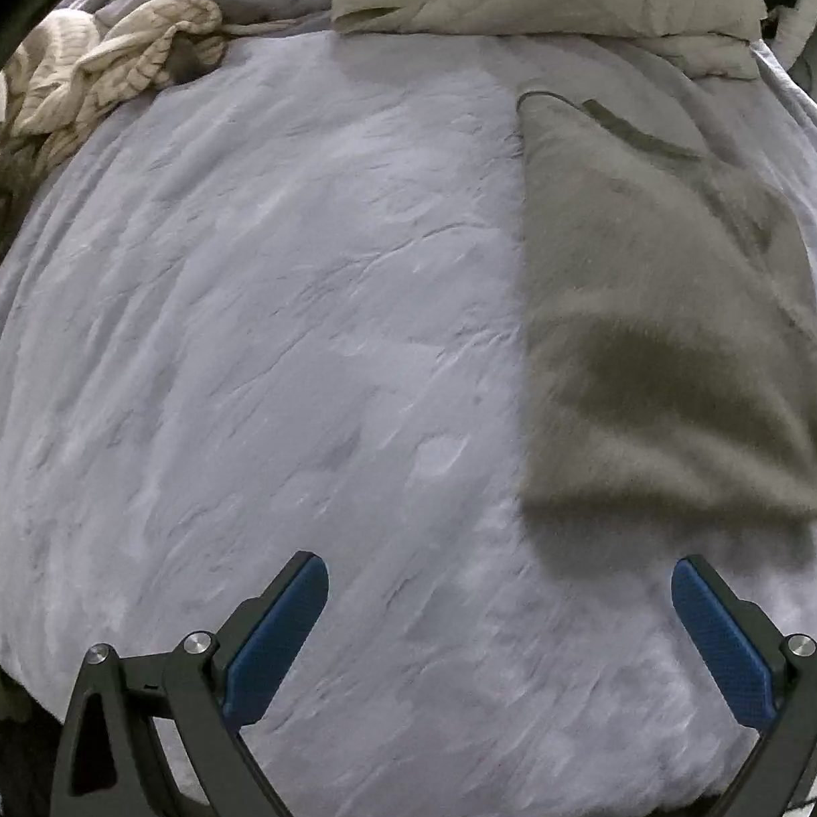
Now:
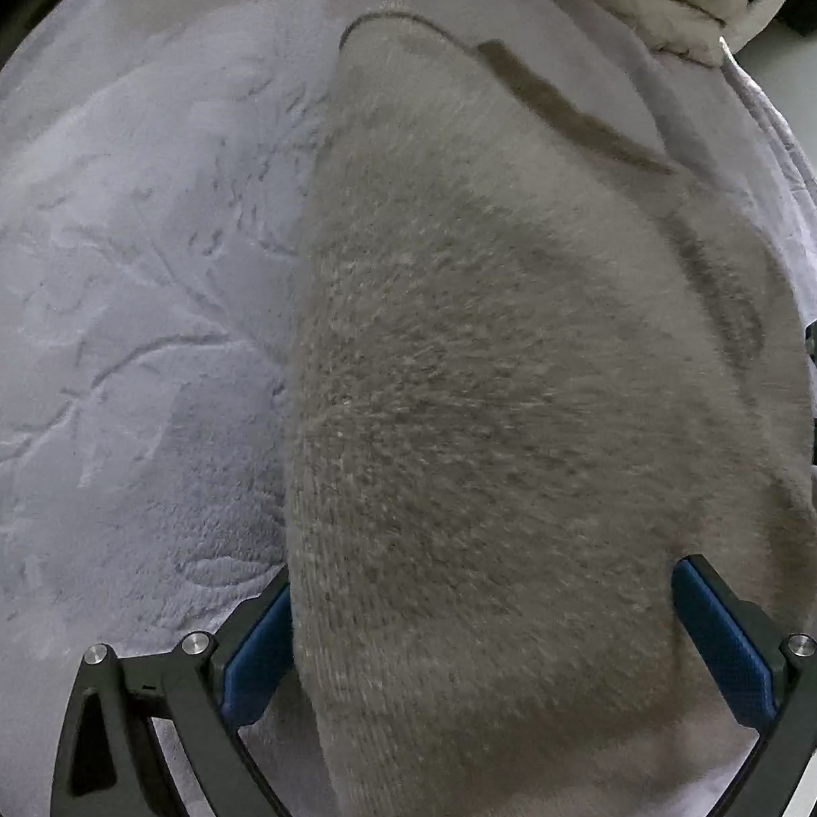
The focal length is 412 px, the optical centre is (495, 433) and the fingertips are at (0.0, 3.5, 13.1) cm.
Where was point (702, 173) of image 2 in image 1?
[728, 155]
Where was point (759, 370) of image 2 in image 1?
[762, 253]
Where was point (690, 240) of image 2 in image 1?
[711, 191]
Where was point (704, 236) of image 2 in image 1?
[716, 186]
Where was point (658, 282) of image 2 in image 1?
[698, 219]
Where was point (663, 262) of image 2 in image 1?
[699, 207]
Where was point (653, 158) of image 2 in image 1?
[689, 153]
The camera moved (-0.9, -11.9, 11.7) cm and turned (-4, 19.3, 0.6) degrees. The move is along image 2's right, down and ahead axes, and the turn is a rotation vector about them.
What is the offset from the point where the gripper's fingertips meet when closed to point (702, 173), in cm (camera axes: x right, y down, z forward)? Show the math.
In image 1: (728, 155)
Lens distortion: too large to triangulate
Depth by eye ≈ 19.1 cm
Right of the camera ≈ 12.6 cm
Down from the camera ≈ -15.9 cm
Offset = (right, down, depth) - fingertips = (12.6, -15.9, 19.1) - (0.0, 3.5, 13.1) = (12.6, -19.4, 6.0) cm
Between the fingers? no
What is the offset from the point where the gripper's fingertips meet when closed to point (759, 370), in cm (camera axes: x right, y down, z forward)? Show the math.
In image 1: (762, 253)
Lens distortion: too large to triangulate
Depth by eye ≈ 14.4 cm
Right of the camera ≈ 10.9 cm
Down from the camera ≈ -2.6 cm
Offset = (right, down, depth) - fingertips = (10.9, -2.6, 14.4) - (0.0, 3.5, 13.1) = (10.9, -6.1, 1.3) cm
Between the fingers? no
